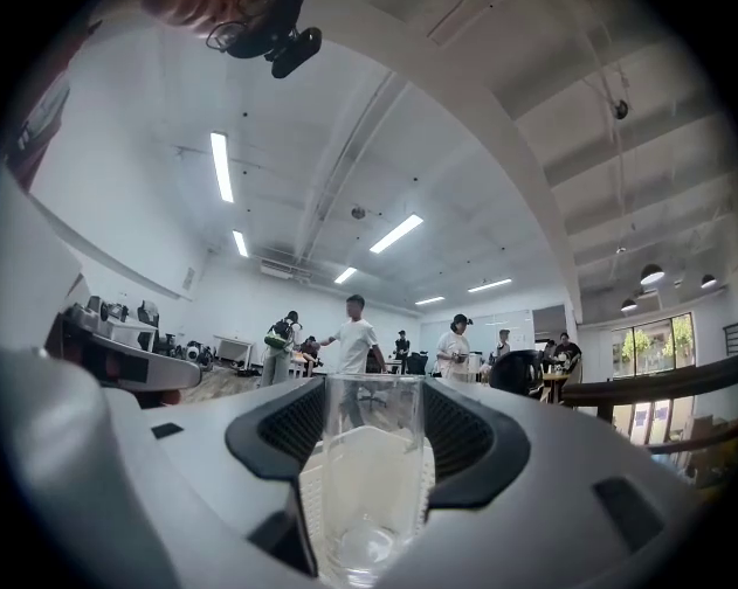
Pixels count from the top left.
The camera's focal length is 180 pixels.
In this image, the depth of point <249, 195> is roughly 274.9cm.
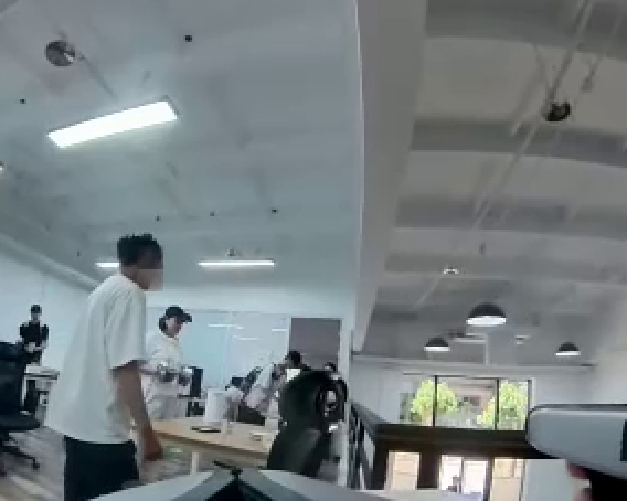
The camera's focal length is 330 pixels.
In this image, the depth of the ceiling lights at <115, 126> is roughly 222.1cm.
